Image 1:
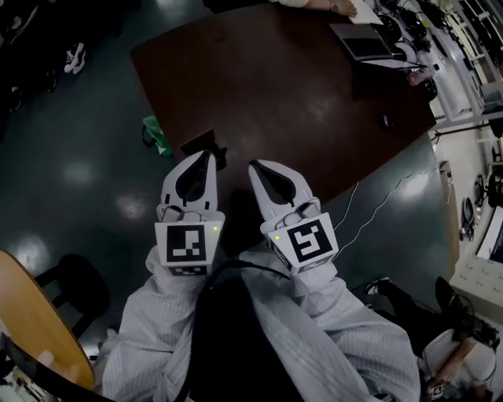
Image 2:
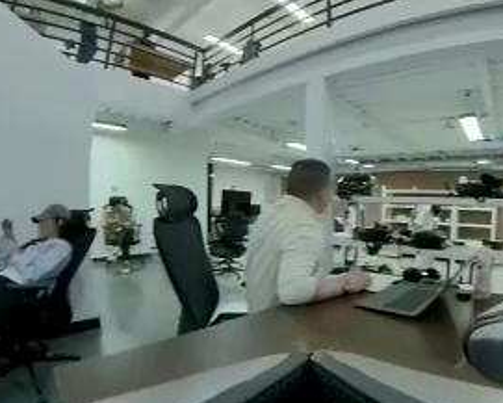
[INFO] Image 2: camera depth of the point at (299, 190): 1.1m.
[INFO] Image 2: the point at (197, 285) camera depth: 1.2m.
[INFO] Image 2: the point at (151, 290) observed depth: 3.3m.
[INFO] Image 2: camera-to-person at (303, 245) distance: 0.9m.
